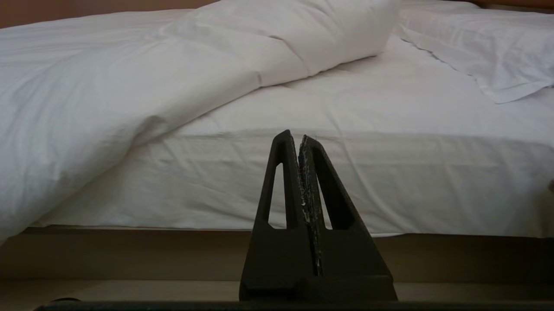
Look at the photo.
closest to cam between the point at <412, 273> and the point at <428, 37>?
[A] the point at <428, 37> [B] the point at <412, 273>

B

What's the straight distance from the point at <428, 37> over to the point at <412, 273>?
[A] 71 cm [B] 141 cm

A

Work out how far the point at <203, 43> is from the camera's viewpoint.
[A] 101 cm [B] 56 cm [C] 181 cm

B

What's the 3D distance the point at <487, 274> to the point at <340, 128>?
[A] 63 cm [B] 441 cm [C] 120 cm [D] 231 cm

A

